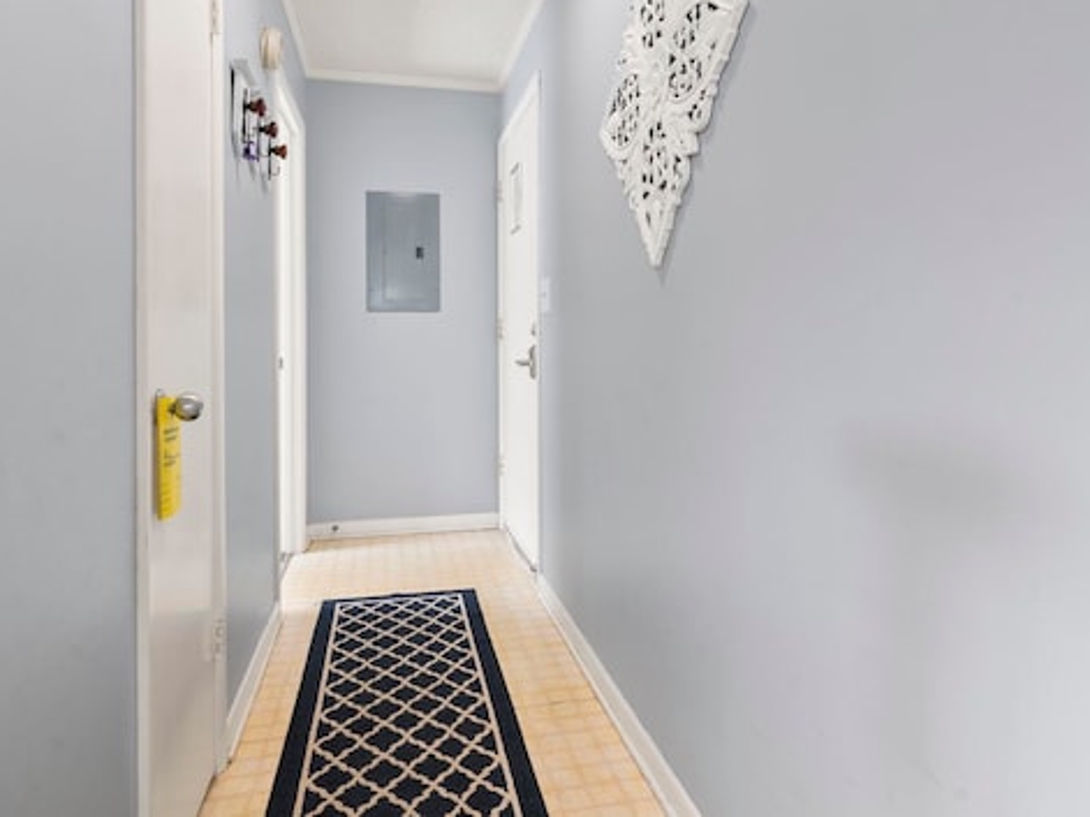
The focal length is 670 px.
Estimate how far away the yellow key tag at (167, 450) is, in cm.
119.0
